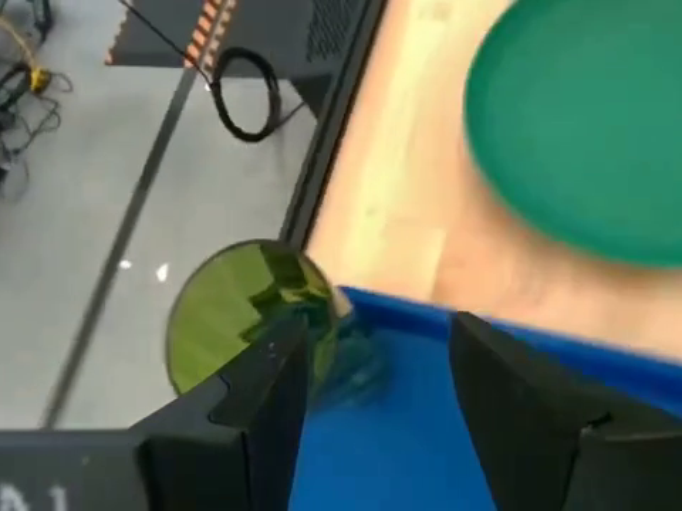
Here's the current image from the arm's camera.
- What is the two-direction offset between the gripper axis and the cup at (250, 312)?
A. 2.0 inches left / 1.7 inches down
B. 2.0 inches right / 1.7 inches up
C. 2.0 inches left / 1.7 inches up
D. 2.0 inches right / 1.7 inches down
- A
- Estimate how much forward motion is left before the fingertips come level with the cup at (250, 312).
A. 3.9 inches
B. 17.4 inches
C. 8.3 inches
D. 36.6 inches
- A
